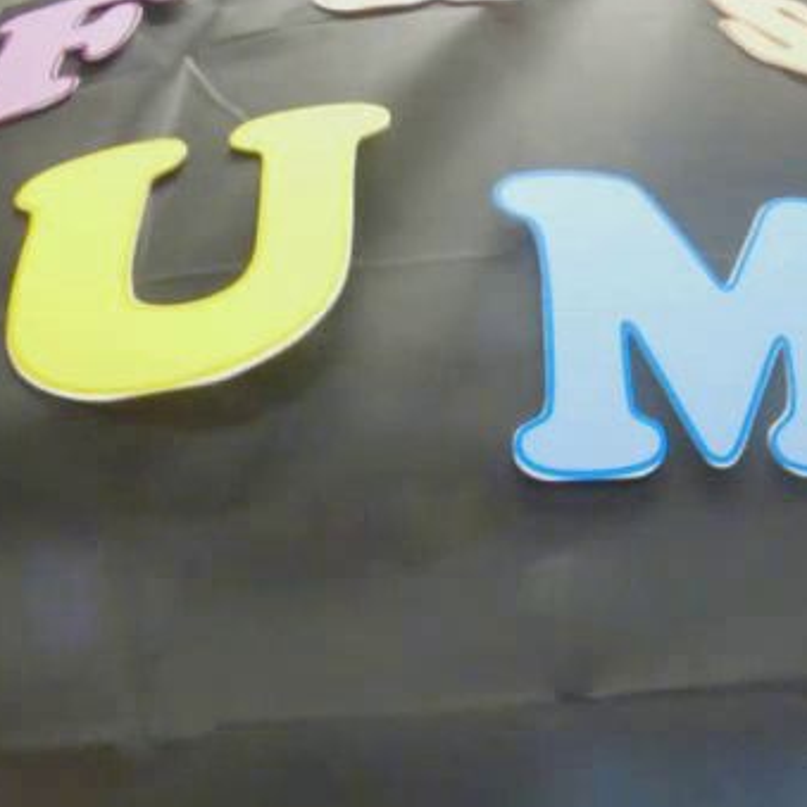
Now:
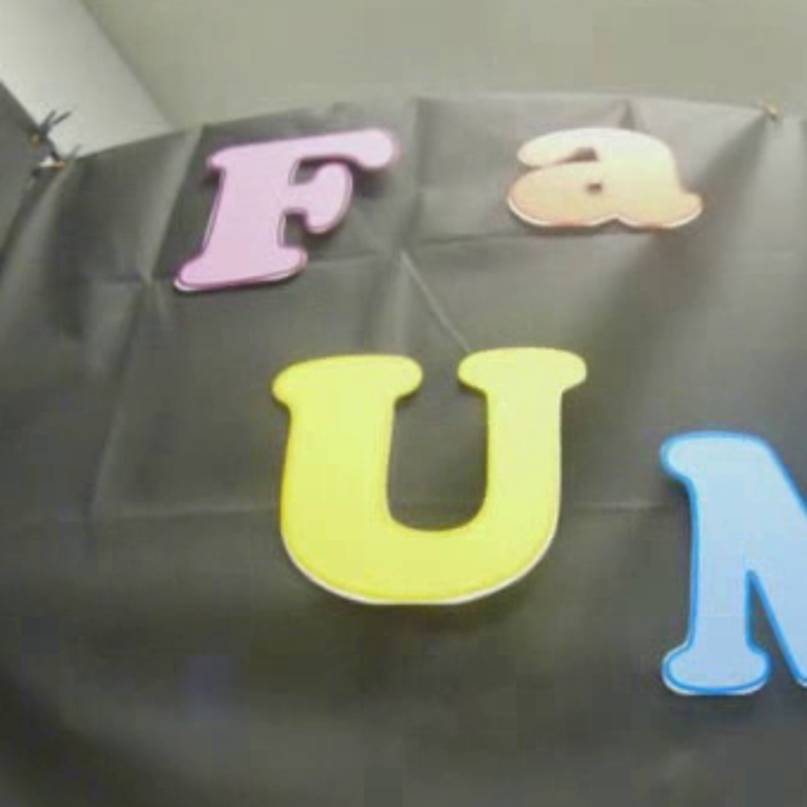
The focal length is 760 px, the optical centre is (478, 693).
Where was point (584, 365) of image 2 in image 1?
[388, 114]
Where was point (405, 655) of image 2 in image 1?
[168, 471]
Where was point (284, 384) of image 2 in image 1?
[28, 191]
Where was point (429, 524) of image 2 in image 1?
[182, 297]
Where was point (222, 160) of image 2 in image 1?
[11, 26]
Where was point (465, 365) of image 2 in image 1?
[239, 132]
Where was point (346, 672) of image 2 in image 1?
[99, 506]
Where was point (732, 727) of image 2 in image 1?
[621, 527]
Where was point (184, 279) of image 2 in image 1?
out of view
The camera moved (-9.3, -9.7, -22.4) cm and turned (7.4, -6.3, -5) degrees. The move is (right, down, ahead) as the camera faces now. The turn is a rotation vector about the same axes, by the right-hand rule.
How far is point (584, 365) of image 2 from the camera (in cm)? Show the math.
Same point in image 1: (388, 114)
Lens distortion: too large to triangulate
Depth by eye ~ 79.4 cm
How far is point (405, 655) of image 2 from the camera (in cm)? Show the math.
Same point in image 1: (168, 471)
Lens distortion: too large to triangulate
Depth by eye ~ 78.0 cm
